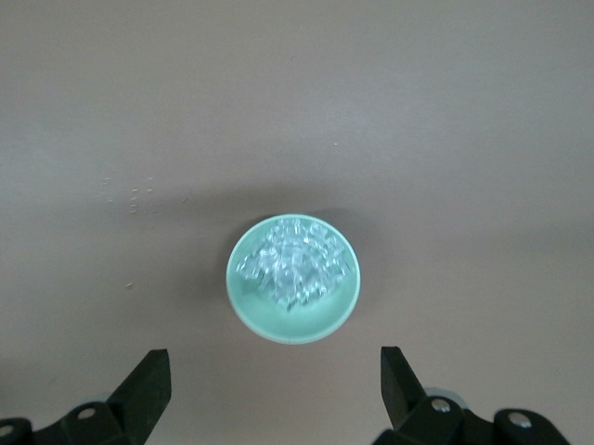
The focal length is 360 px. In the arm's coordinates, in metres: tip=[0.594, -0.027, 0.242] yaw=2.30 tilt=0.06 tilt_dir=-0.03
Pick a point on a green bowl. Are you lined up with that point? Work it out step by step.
Green bowl: at (308, 324)
Going straight down, the gripper lands at: (294, 249)
Offset right in the image: about 0.014 m
Offset up in the image: about -0.081 m
Image right, in the arm's axes = (cos(yaw), sin(yaw)) = (cos(2.30), sin(2.30)) = (-0.666, 0.746)
Image up, in the arm's axes = (-sin(yaw), cos(yaw)) = (-0.746, -0.666)
Move = offset right * image right + offset up * image up = 0.014 * (-0.666, 0.746) + (-0.081) * (-0.746, -0.666) = (0.051, 0.064) m
Target = tip + move = (0.594, -0.027) + (0.051, 0.064) = (0.645, 0.037) m
Length of the move = sqrt(0.051^2 + 0.064^2) = 0.082 m
Lined up (within 0.02 m)? 0.082 >= 0.02, so no
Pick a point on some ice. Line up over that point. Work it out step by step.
Ice: at (298, 264)
Going straight down, the gripper lands at: (294, 249)
Offset right in the image: about 0.004 m
Offset up in the image: about -0.017 m
Image right, in the arm's axes = (cos(yaw), sin(yaw)) = (cos(2.30), sin(2.30)) = (-0.666, 0.746)
Image up, in the arm's axes = (-sin(yaw), cos(yaw)) = (-0.746, -0.666)
Move = offset right * image right + offset up * image up = 0.004 * (-0.666, 0.746) + (-0.017) * (-0.746, -0.666) = (0.010, 0.014) m
Target = tip + move = (0.594, -0.027) + (0.010, 0.014) = (0.604, -0.013) m
Length of the move = sqrt(0.010^2 + 0.014^2) = 0.017 m
Already lined up (within 0.02 m)? 0.017 < 0.02, so yes
